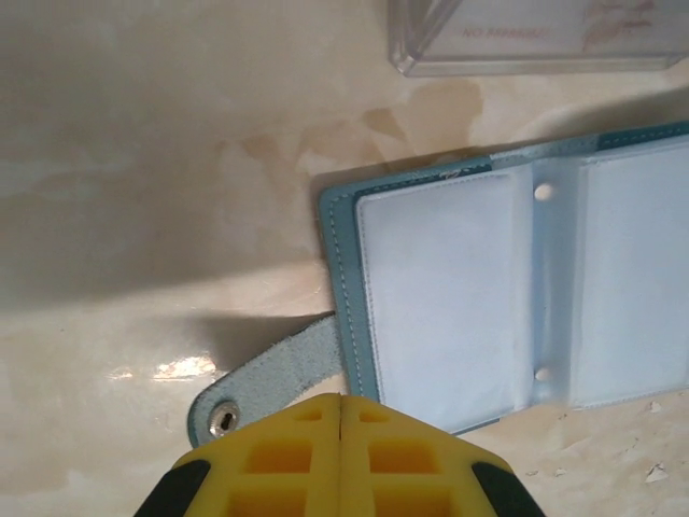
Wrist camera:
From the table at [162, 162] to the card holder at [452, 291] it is 3.8 in.
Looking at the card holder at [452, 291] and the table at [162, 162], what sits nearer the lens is the table.
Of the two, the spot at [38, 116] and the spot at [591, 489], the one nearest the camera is the spot at [38, 116].
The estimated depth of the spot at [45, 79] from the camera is 4.0 in.
